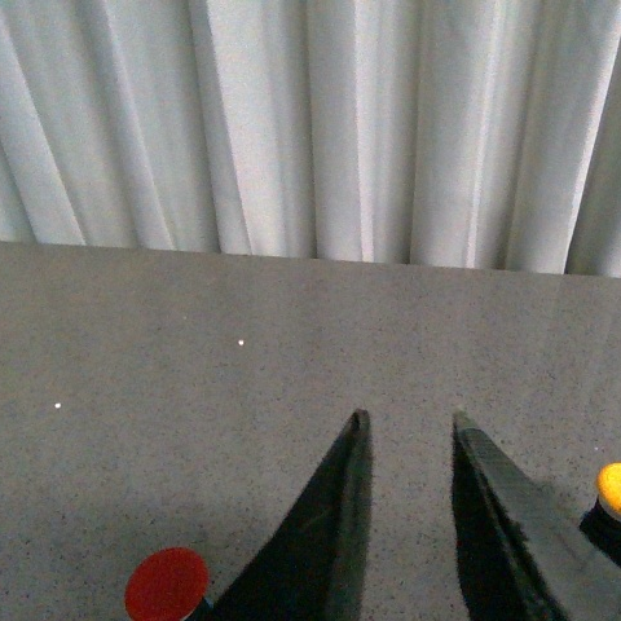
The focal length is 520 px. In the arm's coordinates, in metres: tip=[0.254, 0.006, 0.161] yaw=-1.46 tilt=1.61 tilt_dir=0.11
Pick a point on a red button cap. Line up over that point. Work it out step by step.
Red button cap: at (164, 585)
Spot straight below the gripper: below the image
Offset right in the image: about -0.093 m
Offset up in the image: about 0.069 m
Image right, in the arm's axes = (cos(yaw), sin(yaw)) = (cos(-1.46), sin(-1.46)) = (0.111, -0.994)
Image up, in the arm's axes = (-sin(yaw), cos(yaw)) = (0.994, 0.111)
Move = offset right * image right + offset up * image up = -0.093 * (0.111, -0.994) + 0.069 * (0.994, 0.111) = (0.058, 0.100) m
Goal = tip + move = (0.254, 0.006) + (0.058, 0.100) = (0.312, 0.106) m
Length of the move = sqrt(0.058^2 + 0.100^2) = 0.116 m
Already lined up (within 0.02 m)? 0.116 >= 0.02, so no
